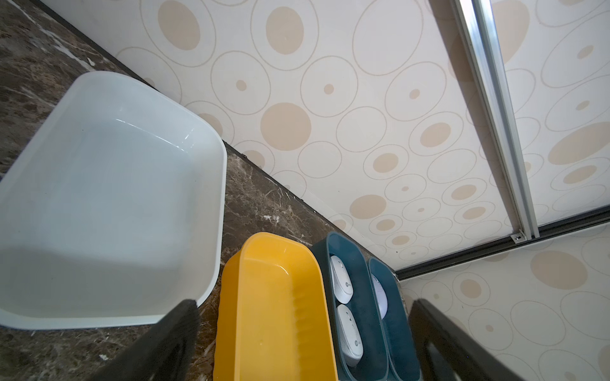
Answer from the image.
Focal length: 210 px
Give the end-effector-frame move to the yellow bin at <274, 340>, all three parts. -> 4.1 cm to the left, then 23.7 cm down, then 12.4 cm forward.
